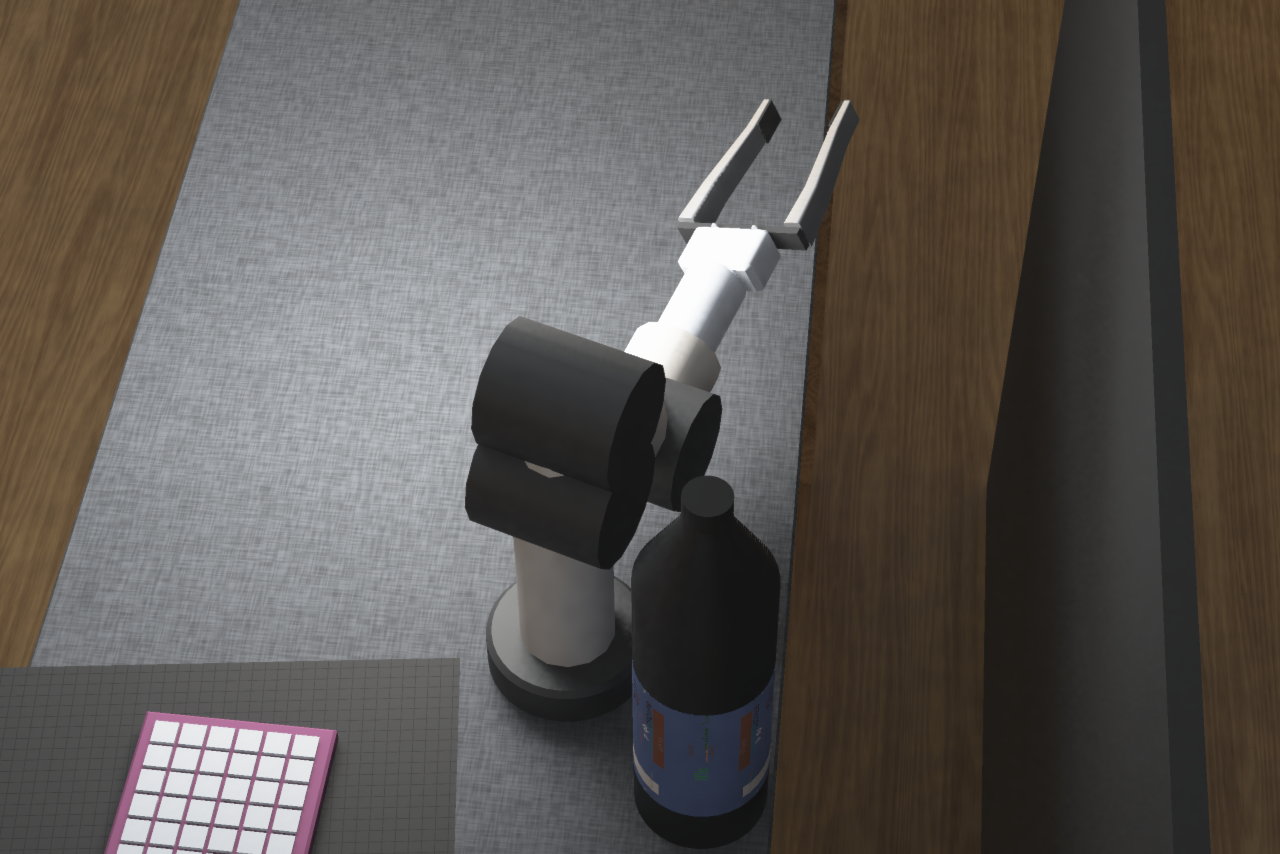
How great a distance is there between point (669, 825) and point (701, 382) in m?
0.300

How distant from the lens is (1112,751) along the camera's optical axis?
63.49 inches

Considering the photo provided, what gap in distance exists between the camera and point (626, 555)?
5.774 feet

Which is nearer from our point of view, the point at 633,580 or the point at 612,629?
the point at 633,580

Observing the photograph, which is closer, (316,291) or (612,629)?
(612,629)

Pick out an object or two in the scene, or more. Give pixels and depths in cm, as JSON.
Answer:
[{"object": "bottle", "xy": [703, 671], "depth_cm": 145.2}]

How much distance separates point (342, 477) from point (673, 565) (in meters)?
0.457

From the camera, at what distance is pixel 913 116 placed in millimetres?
3362

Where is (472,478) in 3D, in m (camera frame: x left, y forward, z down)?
(0.104, 1.532, 0.032)

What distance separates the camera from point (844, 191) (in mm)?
3269

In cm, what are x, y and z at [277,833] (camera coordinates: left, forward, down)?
(23.4, 159.8, 26.2)

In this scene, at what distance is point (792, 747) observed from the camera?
2710mm

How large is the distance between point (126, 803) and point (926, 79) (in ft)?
6.788

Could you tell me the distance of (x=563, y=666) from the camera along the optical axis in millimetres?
1656

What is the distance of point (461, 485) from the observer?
5.912ft

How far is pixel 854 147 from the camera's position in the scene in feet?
10.902

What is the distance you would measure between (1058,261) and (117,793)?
3.352ft

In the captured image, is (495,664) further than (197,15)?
No
